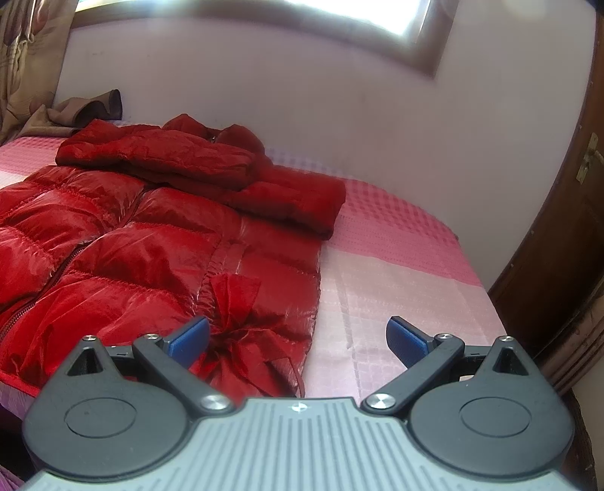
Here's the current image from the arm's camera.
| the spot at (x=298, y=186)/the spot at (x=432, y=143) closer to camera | the spot at (x=298, y=186) |
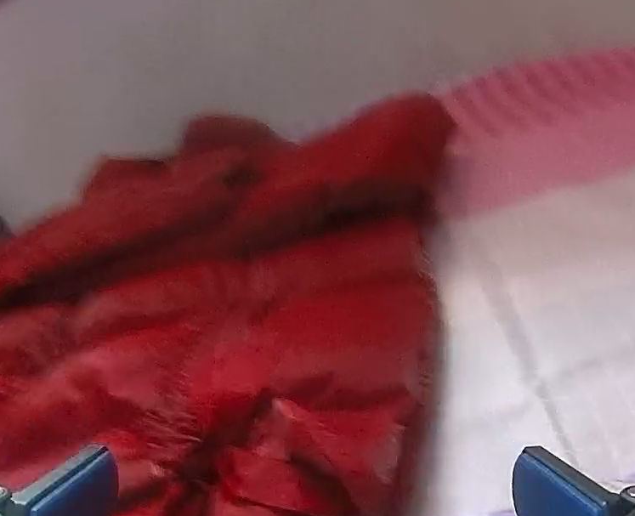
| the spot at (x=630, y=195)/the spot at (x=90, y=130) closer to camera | the spot at (x=630, y=195) |
